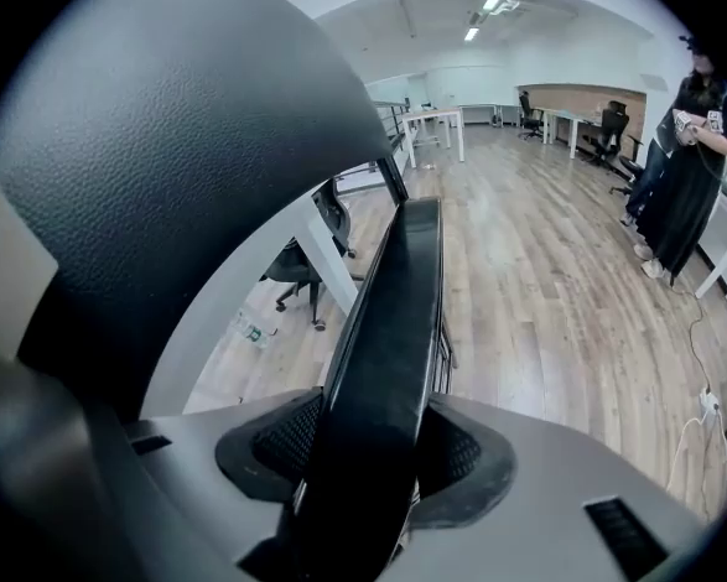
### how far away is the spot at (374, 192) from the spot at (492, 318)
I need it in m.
The distance is about 1.990 metres.

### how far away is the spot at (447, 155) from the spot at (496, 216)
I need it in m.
The distance is about 2.152 metres.

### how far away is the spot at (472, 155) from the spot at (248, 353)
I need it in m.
The distance is about 3.754 metres.

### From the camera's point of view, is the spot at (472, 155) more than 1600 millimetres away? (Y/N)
Y

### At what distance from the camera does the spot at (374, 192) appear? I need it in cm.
Close to 215.9 centimetres.

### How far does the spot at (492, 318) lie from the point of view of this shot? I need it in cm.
That's 76.4 centimetres.

